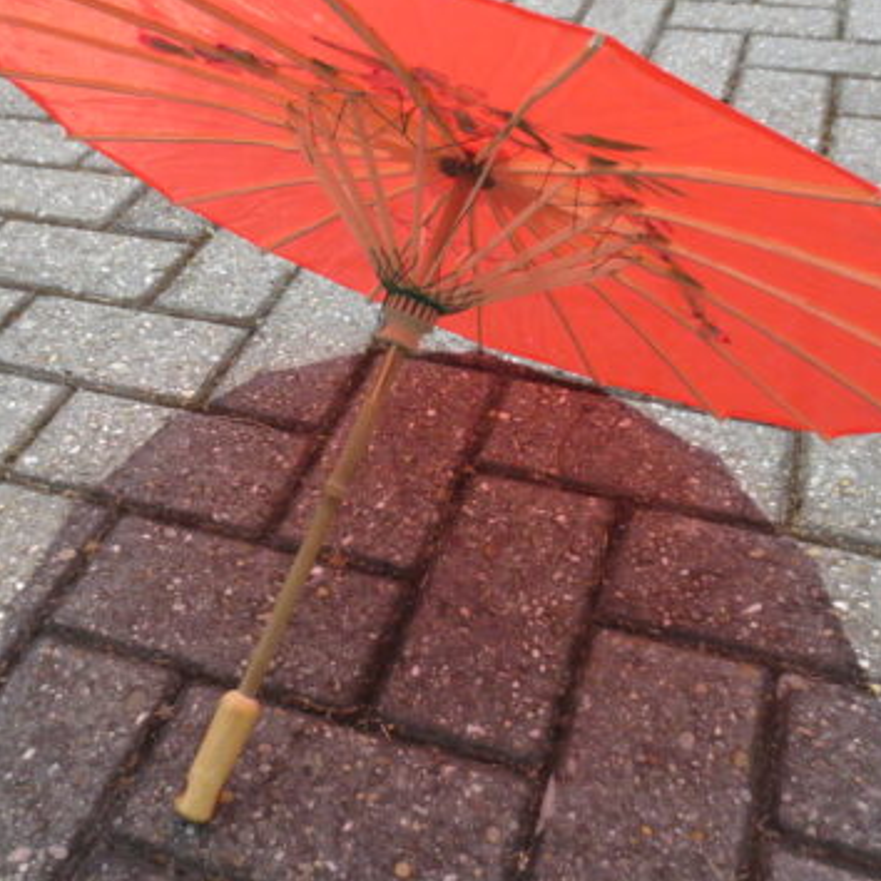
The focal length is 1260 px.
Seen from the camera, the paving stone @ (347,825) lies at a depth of 71.4 centimetres.
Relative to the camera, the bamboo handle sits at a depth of 69.8 centimetres.
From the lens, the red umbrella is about 68.3 centimetres away.
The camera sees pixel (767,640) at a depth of 80.7 centimetres.
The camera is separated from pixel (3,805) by 72.5 centimetres.
